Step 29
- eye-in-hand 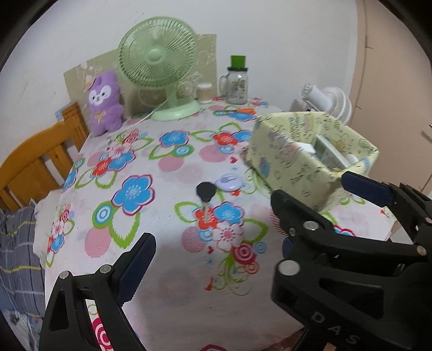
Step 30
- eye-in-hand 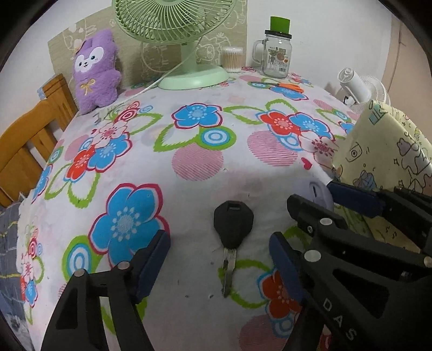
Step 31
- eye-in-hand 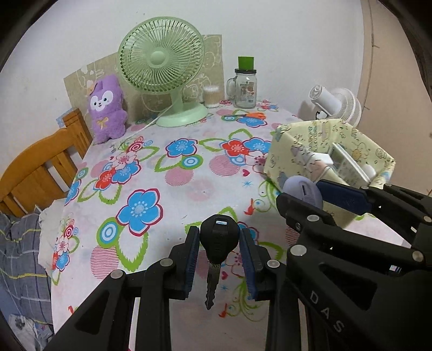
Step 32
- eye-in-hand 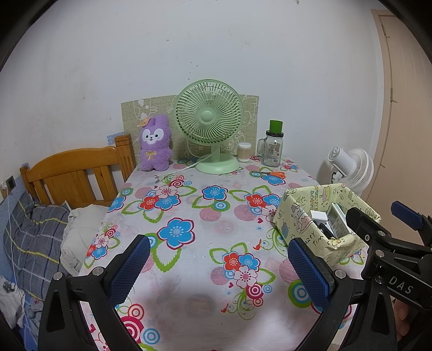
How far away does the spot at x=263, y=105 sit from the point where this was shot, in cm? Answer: Looks like 65.1cm.
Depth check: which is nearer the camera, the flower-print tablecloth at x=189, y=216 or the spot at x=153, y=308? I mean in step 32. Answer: Should be the spot at x=153, y=308.
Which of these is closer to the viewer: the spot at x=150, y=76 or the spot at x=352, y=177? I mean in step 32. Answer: The spot at x=150, y=76 is the nearer one.
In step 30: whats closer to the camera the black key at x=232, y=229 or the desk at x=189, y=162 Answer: The black key is nearer.
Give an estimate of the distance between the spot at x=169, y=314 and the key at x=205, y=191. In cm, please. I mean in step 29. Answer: Approximately 18.2cm.
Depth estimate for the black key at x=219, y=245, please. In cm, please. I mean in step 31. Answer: Close to 11.5cm.
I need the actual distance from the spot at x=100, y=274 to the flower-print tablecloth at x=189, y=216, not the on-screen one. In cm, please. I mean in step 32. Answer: I get 33.8cm.
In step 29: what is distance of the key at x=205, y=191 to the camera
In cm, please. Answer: About 25.6cm.
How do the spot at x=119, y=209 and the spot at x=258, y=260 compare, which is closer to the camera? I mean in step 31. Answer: The spot at x=258, y=260 is closer.
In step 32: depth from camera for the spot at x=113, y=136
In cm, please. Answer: 61.2cm, roughly.
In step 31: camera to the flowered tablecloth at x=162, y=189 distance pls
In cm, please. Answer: Roughly 27.6cm from the viewpoint.
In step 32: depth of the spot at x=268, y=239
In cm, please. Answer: Close to 32.9cm.
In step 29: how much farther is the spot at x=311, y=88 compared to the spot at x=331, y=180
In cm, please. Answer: Something like 43.4cm.
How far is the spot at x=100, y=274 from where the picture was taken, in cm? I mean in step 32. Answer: It's 5.7cm away.
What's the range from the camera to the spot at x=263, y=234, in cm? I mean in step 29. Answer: The camera is 20.6cm from the spot at x=263, y=234.
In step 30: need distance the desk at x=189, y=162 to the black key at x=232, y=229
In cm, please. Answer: That's roughly 8.7cm.
